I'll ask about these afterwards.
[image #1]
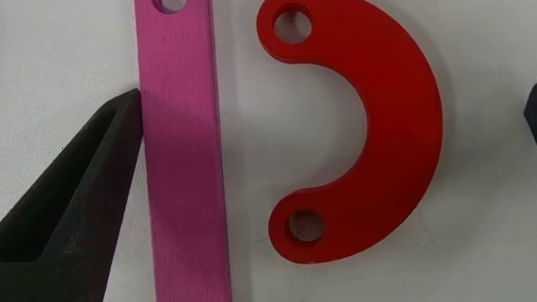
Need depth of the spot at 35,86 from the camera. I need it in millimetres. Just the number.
134

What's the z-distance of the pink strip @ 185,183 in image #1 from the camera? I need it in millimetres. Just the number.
127

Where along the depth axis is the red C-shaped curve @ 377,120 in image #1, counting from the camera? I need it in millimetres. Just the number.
119

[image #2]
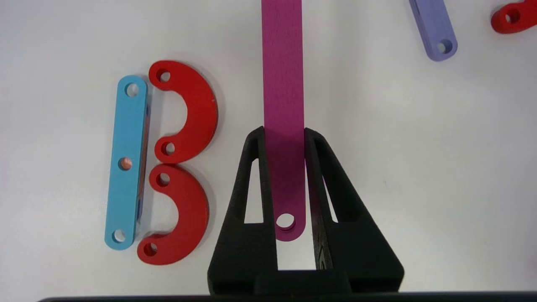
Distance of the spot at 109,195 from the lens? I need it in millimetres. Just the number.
186

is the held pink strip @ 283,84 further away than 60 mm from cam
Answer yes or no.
yes

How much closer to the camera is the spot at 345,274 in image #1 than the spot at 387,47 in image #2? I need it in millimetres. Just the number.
65

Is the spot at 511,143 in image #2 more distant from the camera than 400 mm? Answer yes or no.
no

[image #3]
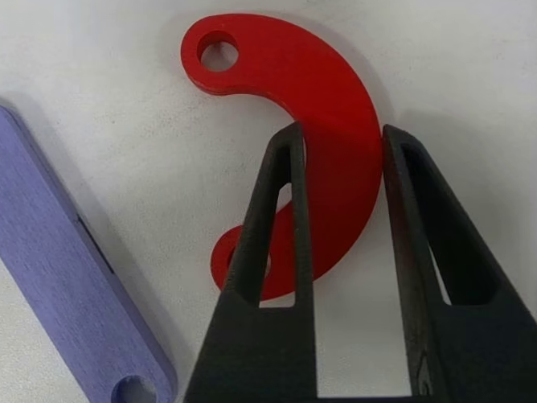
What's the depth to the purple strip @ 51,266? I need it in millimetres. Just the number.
125

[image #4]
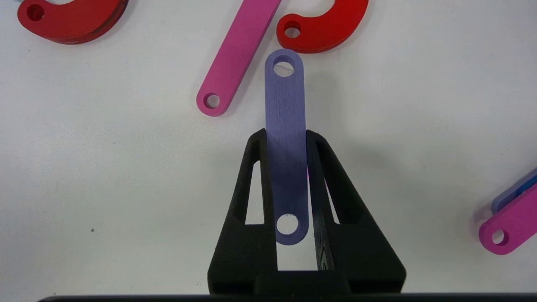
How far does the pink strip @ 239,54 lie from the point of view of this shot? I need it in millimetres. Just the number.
154

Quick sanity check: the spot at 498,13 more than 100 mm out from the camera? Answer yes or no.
yes

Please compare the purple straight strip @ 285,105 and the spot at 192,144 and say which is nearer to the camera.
purple straight strip @ 285,105

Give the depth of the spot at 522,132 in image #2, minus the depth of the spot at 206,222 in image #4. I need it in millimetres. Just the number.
38

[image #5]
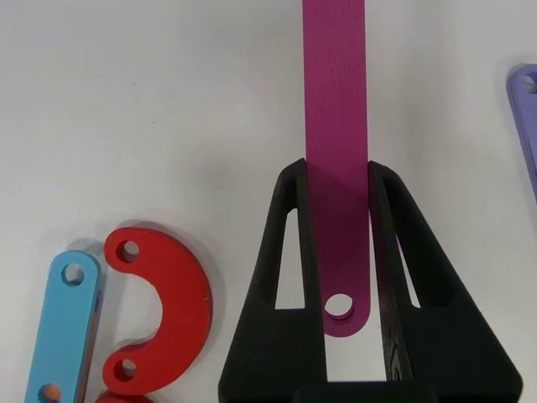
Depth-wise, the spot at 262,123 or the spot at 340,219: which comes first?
spot at 340,219

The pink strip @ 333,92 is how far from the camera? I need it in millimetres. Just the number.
120

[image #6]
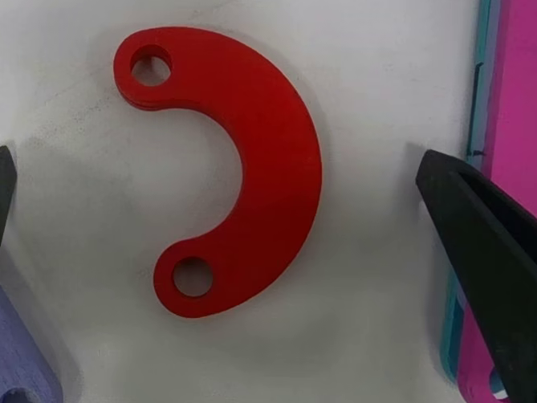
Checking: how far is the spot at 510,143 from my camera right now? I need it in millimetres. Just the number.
131

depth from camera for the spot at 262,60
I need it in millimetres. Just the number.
125

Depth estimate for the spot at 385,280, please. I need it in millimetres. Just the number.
140

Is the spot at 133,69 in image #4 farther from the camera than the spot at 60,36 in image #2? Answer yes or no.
no

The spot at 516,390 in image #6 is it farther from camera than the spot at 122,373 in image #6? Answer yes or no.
no

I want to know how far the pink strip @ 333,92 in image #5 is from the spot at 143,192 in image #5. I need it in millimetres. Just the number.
112

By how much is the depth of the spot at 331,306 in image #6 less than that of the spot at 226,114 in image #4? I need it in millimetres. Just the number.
24

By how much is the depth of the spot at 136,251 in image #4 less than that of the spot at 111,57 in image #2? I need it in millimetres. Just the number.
43

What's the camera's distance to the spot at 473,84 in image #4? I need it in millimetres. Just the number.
166

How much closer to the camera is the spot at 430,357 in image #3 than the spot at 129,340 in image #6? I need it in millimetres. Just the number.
51

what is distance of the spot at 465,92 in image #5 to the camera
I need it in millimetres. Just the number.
184

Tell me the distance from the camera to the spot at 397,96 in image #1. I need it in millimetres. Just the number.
118

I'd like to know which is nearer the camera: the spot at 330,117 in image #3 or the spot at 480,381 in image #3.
spot at 480,381 in image #3

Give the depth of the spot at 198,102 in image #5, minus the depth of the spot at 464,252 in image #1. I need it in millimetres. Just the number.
72

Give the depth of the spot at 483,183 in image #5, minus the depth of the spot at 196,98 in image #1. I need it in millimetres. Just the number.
58

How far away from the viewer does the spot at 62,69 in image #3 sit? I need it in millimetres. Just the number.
133

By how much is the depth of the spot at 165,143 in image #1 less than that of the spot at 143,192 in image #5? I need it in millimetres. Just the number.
71

